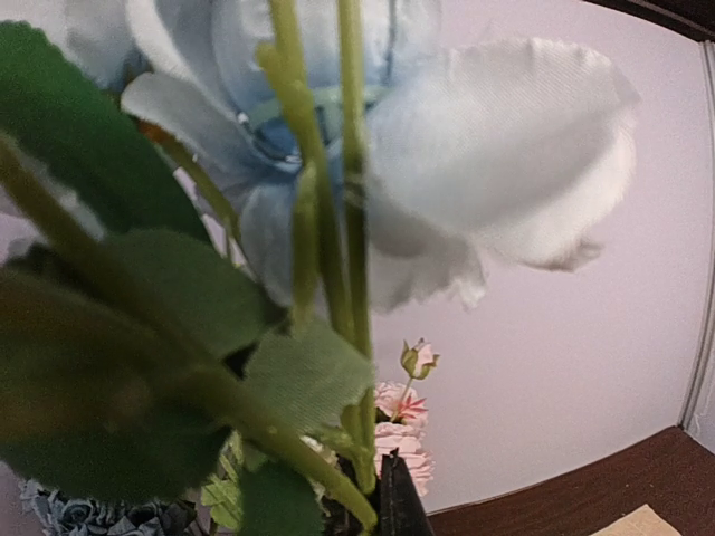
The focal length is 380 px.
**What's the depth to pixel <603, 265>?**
58.4 centimetres

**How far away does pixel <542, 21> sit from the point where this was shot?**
47.2 centimetres

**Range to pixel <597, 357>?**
61.9 centimetres

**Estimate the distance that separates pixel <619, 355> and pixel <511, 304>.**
30.2 centimetres

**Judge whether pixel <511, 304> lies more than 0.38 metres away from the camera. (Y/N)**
Y

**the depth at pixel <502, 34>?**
47.1 centimetres

